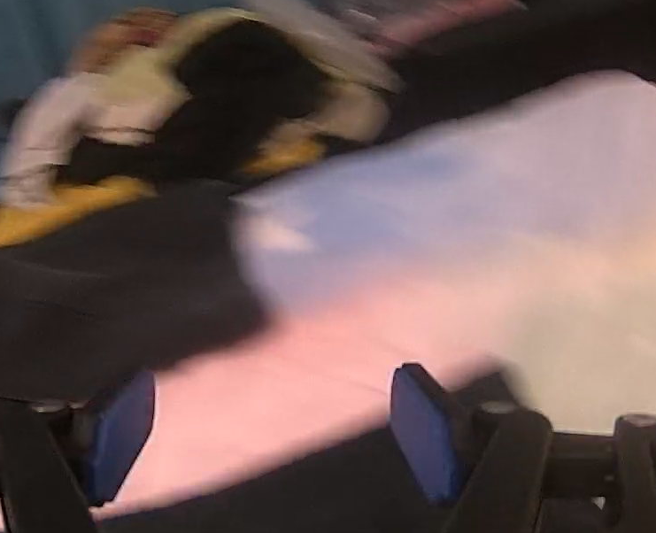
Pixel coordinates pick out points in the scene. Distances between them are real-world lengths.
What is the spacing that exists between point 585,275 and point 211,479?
26.9 cm

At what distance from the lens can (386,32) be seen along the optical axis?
1.287m

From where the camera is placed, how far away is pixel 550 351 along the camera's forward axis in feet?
1.247

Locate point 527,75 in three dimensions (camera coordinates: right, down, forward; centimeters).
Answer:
(29.4, -27.3, 90.6)

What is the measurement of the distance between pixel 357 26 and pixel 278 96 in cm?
36.3

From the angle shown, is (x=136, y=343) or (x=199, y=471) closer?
(x=199, y=471)

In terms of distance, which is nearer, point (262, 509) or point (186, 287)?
point (262, 509)

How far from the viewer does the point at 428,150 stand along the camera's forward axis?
578 millimetres

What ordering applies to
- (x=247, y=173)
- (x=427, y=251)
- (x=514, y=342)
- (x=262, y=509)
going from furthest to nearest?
(x=247, y=173) > (x=427, y=251) > (x=514, y=342) > (x=262, y=509)

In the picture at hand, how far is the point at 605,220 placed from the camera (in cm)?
45.2

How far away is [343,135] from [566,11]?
0.411m

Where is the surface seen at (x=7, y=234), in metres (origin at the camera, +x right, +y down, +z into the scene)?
(-0.551, -0.051, 1.045)

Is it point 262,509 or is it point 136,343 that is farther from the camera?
point 136,343

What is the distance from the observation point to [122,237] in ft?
1.679

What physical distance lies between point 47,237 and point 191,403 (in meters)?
0.197

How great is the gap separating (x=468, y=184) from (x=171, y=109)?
63.7cm

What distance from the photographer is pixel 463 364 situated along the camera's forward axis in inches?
15.28

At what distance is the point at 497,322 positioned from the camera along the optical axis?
40.6 cm

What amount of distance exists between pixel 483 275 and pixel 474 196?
9.4 centimetres

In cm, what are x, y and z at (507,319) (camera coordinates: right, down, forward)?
(11.3, 3.4, 40.6)

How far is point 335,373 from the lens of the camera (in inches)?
15.98

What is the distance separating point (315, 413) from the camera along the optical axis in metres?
0.384

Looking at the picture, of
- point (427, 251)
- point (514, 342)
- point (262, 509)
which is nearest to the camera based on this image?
point (262, 509)
